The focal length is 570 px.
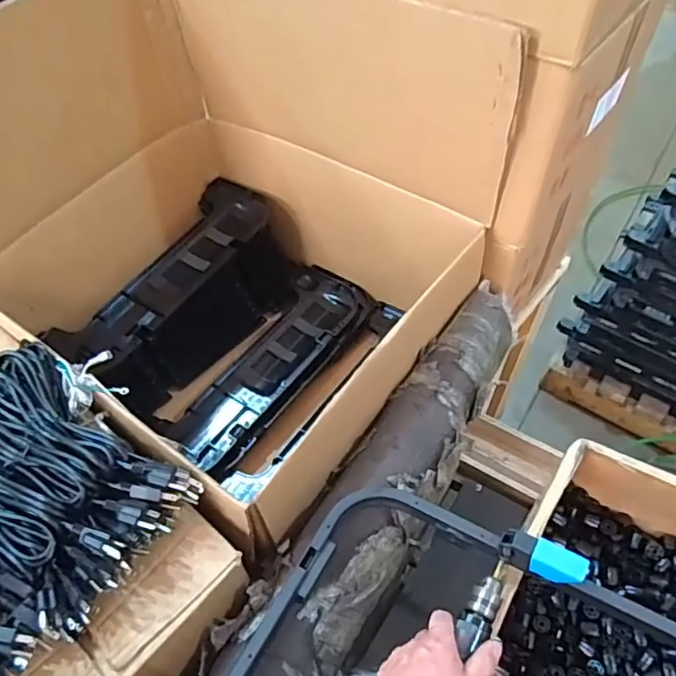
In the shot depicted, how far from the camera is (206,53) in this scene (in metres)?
0.95

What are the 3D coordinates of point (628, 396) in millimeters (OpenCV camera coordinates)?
(821, 178, 1645)

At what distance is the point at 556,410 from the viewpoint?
5.675ft

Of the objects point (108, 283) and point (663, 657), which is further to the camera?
point (108, 283)

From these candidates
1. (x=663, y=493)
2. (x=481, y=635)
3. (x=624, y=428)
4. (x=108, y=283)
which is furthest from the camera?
(x=624, y=428)

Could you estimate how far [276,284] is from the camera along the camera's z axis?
1122mm

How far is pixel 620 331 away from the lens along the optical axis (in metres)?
1.65

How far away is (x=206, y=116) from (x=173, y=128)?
0.220 feet

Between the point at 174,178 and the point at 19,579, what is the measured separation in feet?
2.43

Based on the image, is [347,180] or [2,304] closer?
[2,304]

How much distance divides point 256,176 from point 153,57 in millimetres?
251

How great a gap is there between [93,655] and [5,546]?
162mm

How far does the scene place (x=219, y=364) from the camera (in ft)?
3.39

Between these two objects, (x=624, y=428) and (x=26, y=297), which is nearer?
(x=26, y=297)

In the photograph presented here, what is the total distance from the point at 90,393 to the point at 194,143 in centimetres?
56.9

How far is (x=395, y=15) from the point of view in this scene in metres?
0.75

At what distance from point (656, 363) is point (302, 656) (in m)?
1.41

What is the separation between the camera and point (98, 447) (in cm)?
60.8

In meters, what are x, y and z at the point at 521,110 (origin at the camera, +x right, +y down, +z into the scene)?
(0.213, -0.260, 0.725)

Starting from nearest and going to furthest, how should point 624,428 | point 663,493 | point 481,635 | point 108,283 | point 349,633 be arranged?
point 481,635, point 349,633, point 663,493, point 108,283, point 624,428

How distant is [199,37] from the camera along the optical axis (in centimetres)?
94.0

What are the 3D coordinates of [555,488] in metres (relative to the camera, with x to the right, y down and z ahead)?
(0.266, 0.188, 0.691)

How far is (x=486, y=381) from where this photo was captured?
81.8 cm
